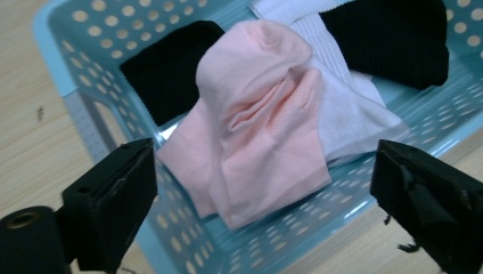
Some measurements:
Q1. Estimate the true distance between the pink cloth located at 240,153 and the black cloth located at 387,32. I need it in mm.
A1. roughly 159 millimeters

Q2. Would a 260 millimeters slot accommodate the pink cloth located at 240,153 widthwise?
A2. yep

